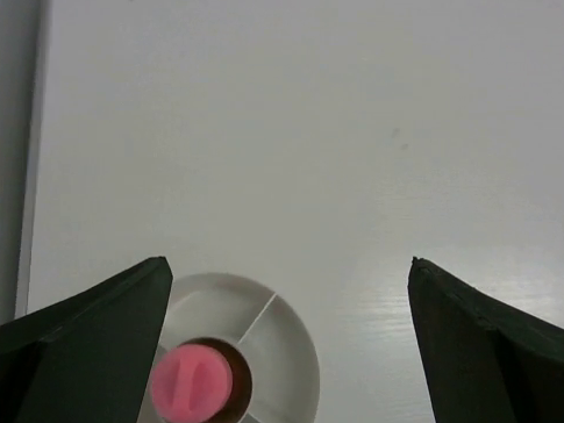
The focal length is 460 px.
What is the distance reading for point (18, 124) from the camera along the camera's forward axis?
1.874ft

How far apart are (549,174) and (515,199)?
45 mm

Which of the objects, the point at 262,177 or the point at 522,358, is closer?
the point at 522,358

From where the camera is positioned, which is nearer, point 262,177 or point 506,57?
point 262,177

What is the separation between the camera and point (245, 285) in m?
0.412

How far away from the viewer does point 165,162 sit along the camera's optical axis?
0.448m

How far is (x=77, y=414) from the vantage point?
94 mm

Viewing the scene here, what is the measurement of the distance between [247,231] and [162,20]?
0.253 meters

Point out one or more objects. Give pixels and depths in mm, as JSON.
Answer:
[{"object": "round pale dish", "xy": [304, 367], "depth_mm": 392}, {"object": "pink highlighter", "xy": [191, 381], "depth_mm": 246}]

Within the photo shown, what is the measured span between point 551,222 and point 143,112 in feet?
1.361

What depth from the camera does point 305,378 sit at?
39.0 cm

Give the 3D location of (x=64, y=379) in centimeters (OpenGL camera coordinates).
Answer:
(-4.2, -3.2, -8.9)

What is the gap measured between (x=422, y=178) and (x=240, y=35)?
0.244 metres

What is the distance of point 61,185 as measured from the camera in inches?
17.50

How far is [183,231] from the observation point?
42.9 centimetres

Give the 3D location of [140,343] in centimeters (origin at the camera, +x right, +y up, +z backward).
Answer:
(-3.9, -3.7, -12.8)

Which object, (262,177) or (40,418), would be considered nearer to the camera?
(40,418)

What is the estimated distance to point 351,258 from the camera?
0.418 m
